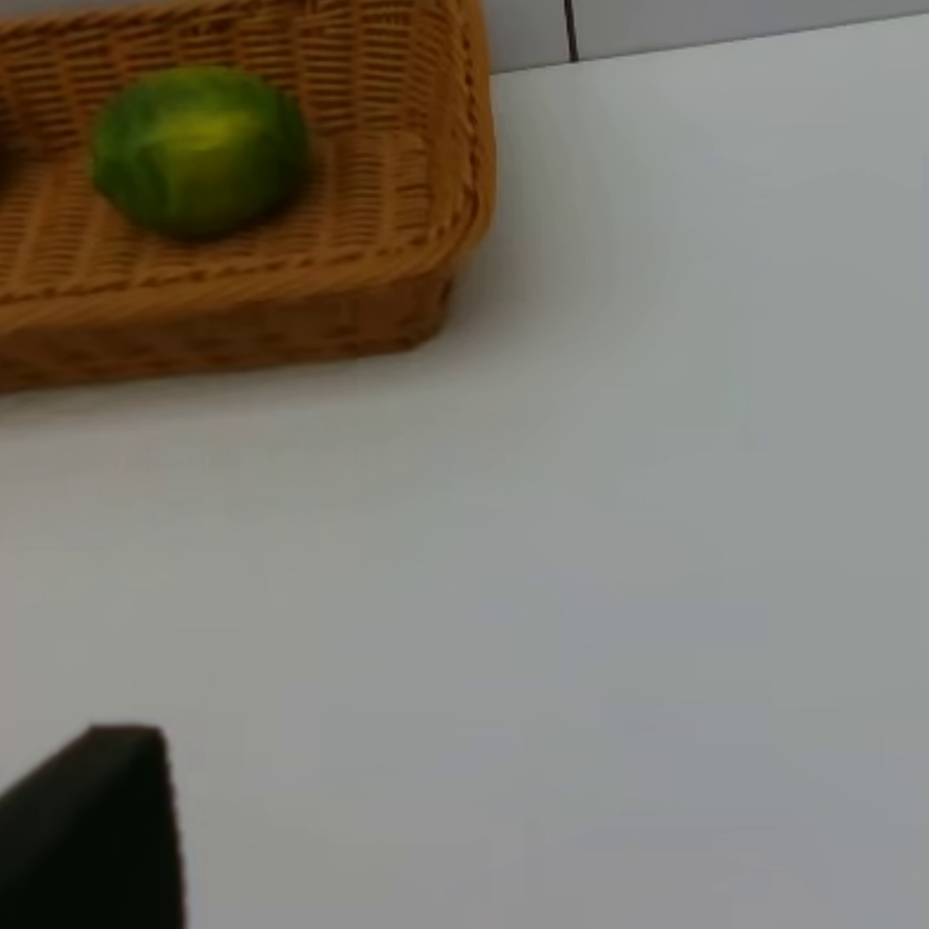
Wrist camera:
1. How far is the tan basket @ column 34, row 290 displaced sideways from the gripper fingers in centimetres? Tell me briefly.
About 19.5 cm left.
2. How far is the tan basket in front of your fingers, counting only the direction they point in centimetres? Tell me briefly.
The tan basket: 38.1 cm.
